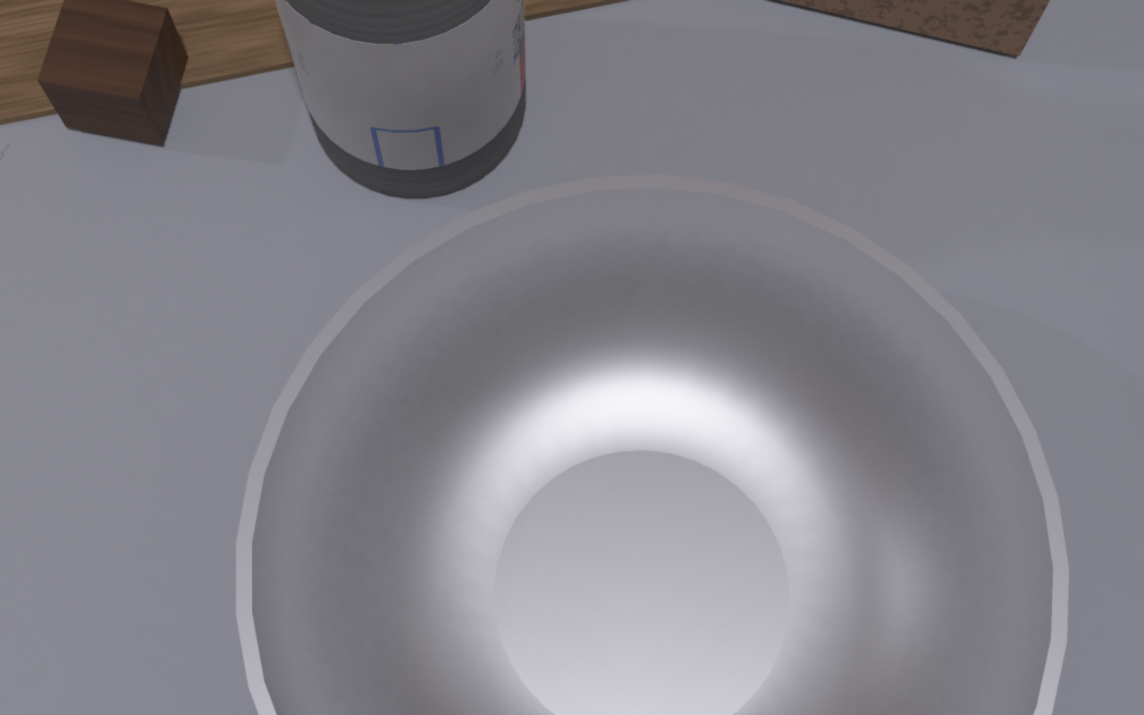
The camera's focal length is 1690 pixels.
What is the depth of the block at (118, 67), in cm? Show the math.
Real span ≈ 3.1 cm
Endpoints: (46, 54), (181, 79)
Apparent span = √((181 - 46)² + (79 - 54)²) = 137 px
Distance = focal length · real span / apparent span = 1690 · 3.1 / 137 = 38.2 cm
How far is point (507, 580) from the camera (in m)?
0.356
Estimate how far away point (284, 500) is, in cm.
33.2
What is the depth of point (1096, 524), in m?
0.366
